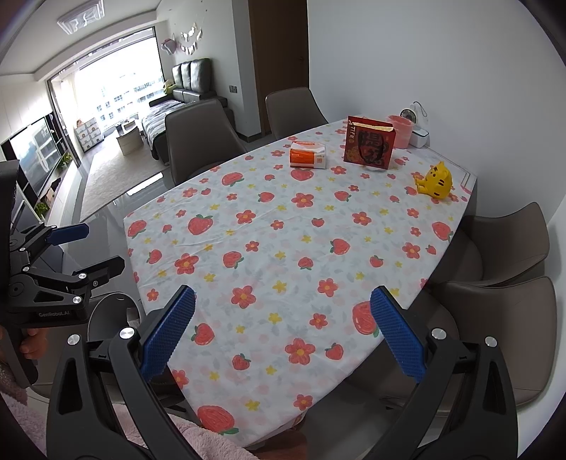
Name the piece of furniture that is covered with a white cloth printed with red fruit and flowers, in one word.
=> Table
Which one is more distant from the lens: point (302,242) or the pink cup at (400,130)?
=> Looks like the pink cup at (400,130).
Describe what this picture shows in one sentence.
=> Black gripper arms with blue pads are held near a dining table covered with a strawberry and flower print cloth, with a few small items at its far end, chairs around it and a bright living area behind.
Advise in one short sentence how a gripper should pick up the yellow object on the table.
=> Grip it gently around its body and lift it straight up.
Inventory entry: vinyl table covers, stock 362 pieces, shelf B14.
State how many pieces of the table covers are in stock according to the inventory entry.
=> 362 pieces
